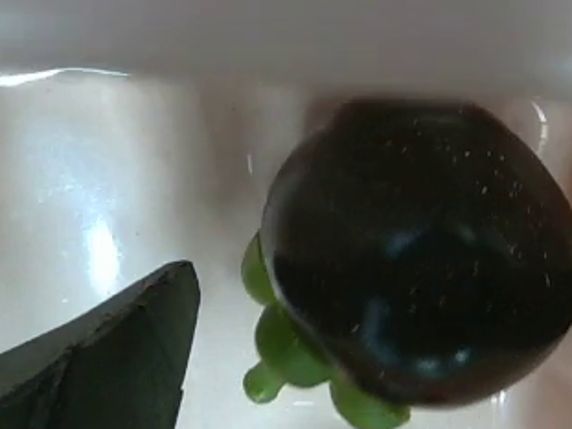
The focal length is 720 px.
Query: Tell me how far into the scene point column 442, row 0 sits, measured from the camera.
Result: 15.9 centimeters
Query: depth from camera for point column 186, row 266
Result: 15.3 centimeters
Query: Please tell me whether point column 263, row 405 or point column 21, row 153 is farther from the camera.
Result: point column 263, row 405
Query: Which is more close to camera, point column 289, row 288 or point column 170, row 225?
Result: point column 289, row 288
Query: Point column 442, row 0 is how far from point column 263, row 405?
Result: 11.0 centimeters
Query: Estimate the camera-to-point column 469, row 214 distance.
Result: 11.2 centimeters
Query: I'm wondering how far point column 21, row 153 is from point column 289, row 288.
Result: 7.1 centimeters
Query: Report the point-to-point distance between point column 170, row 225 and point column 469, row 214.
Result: 8.0 centimeters
